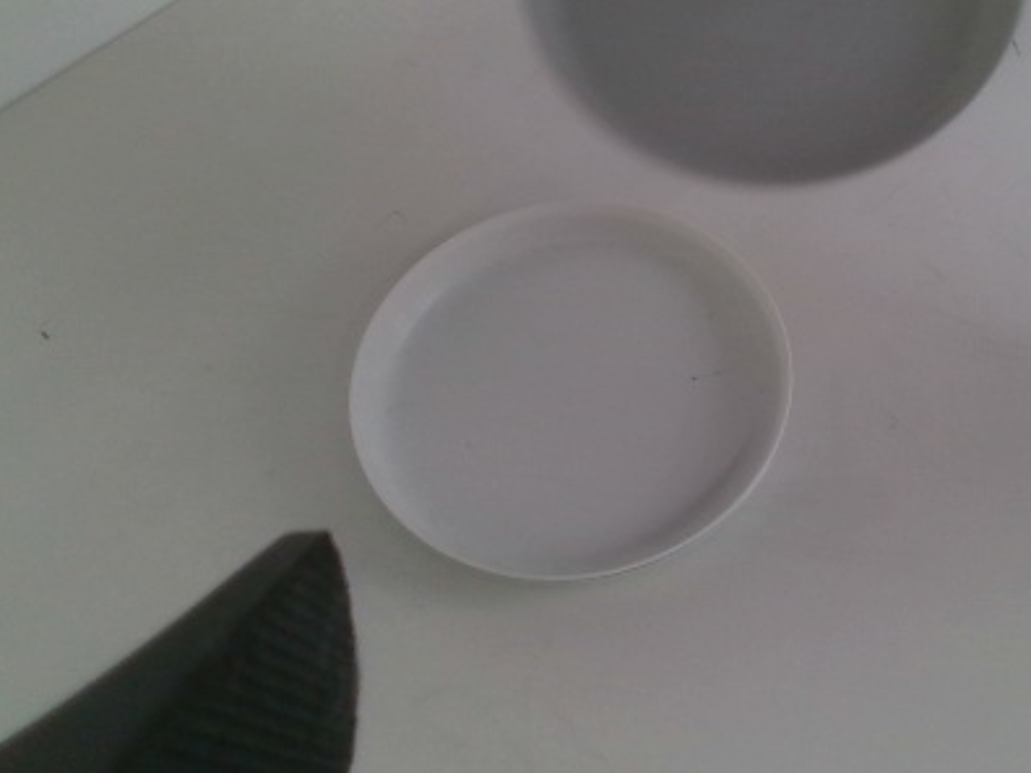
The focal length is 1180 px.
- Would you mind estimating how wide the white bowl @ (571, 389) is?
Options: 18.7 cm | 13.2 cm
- 18.7 cm
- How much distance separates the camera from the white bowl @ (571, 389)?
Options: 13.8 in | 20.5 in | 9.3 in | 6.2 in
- 20.5 in
